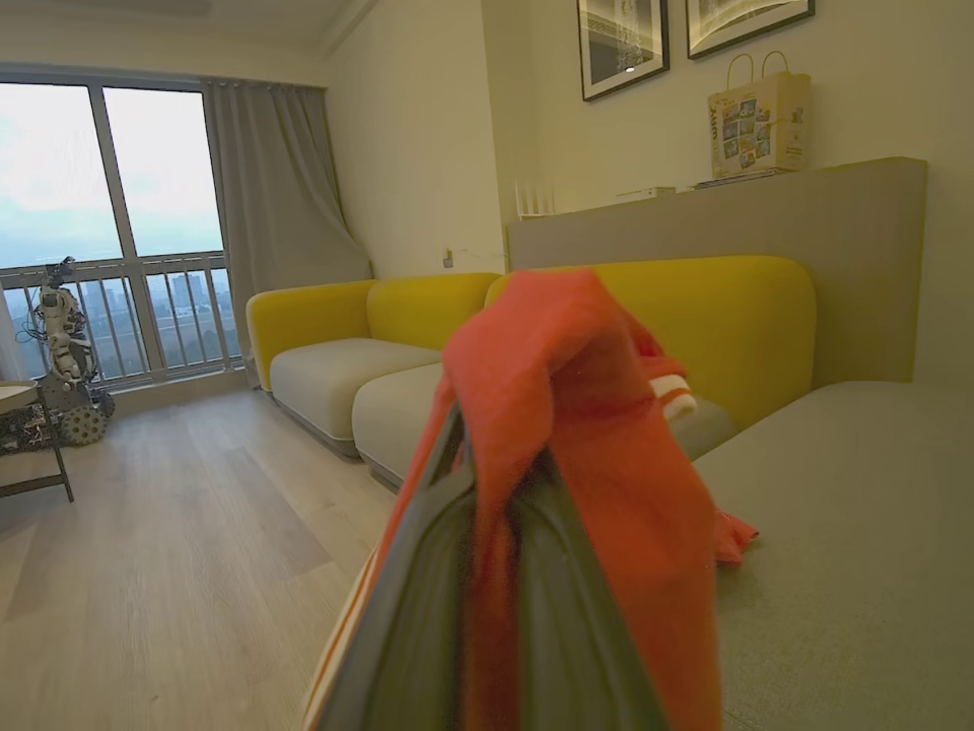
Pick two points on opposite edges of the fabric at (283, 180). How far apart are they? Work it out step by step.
Real size ≈ 80.4 cm
Opposite edges: (216, 195), (334, 169)
Size in pixels = sqrt((334 - 216)^2 + (195 - 169)^2) = 121 px
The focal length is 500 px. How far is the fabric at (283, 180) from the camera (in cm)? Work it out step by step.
Distance = focal length * real size / size in pixels = 500 * 80.4 / 121 = 332.2 cm
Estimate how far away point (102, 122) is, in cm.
303.1
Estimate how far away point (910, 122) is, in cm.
124.7
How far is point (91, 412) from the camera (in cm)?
252.7
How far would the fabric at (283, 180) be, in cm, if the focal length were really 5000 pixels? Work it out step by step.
Distance = focal length * real size / size in pixels = 5000 * 80.4 / 121 = 3322.3 cm
